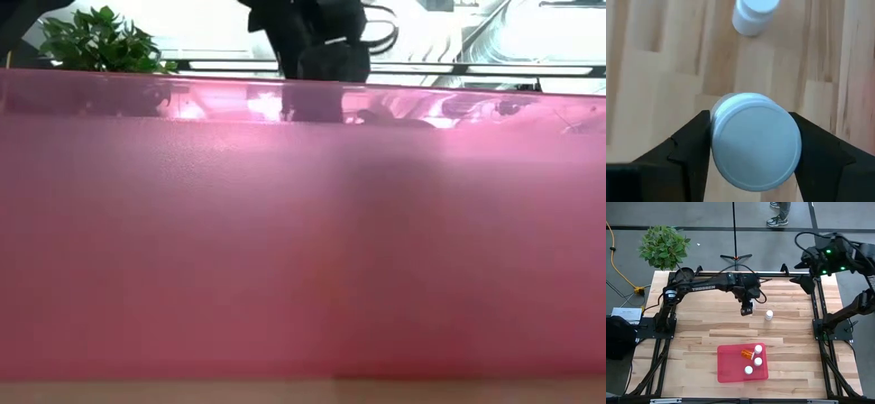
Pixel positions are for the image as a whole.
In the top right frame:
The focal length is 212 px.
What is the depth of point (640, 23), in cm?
24.8
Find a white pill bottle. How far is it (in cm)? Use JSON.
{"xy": [755, 140], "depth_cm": 8.2}
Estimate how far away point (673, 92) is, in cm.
24.7
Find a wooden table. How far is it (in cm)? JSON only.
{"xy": [626, 65], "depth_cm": 24.4}
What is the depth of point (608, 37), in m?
0.24
